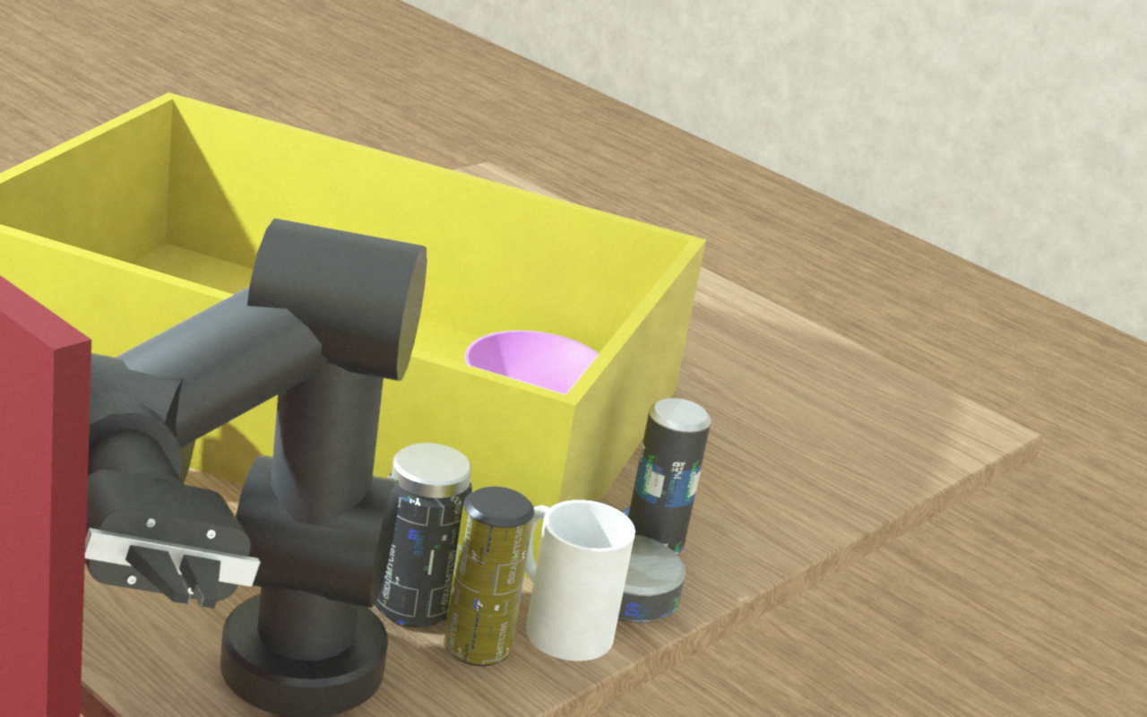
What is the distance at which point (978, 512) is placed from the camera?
3405 mm

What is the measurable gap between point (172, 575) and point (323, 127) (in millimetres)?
3935

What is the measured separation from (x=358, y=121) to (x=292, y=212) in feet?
9.97

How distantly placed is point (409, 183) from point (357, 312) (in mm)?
692

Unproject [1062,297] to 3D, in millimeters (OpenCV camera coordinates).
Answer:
(1242, -156, 4420)

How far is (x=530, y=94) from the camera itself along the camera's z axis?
5.25m

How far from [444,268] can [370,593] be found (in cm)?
65.3

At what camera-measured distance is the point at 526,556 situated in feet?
4.27

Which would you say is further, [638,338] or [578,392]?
[638,338]

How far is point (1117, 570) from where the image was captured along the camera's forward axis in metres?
3.29

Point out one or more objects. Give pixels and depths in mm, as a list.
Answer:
- can (668, 470): 1457 mm
- mug (578, 578): 1319 mm

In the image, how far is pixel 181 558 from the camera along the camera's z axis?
93.3 centimetres

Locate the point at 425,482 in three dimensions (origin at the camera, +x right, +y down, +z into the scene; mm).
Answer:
(-111, 93, 1298)

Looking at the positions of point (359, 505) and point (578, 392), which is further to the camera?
point (578, 392)

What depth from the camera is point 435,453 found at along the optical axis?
133.6 centimetres

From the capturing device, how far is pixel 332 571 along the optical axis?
1197mm

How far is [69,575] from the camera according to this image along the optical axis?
2.826ft

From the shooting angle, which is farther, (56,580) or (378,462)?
(378,462)
